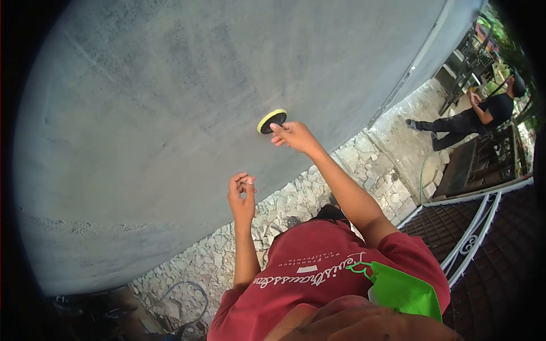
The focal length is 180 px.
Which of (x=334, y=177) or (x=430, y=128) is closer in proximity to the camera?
(x=334, y=177)

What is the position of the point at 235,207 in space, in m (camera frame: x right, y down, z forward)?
(-0.115, 0.099, 0.428)

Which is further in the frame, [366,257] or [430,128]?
[430,128]

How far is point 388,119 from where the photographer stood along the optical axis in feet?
5.357

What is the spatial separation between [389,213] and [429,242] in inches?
29.47

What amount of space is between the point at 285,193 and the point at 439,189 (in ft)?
5.738

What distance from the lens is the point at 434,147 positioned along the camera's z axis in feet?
4.997

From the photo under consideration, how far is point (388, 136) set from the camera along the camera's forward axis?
5.191ft

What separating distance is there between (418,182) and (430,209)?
37.7 centimetres

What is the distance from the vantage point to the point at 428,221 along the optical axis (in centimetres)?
102.9

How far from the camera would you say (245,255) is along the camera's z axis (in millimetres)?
436

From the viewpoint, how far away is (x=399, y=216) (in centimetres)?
145.7

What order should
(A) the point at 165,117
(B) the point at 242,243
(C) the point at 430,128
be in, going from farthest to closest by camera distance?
1. (C) the point at 430,128
2. (B) the point at 242,243
3. (A) the point at 165,117

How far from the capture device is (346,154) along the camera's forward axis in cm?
162.9

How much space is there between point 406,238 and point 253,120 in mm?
448

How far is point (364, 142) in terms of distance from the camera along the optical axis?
5.339 feet

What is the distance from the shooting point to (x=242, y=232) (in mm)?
436

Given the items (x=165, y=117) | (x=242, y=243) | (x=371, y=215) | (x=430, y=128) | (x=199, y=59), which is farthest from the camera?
(x=430, y=128)

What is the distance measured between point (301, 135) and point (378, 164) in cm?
146.1

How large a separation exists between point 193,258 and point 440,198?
2569 mm

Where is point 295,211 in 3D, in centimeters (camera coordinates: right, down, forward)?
(13.2, 38.7, 154.3)

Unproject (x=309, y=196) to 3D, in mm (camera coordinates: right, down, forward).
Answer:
(260, 246, 1563)
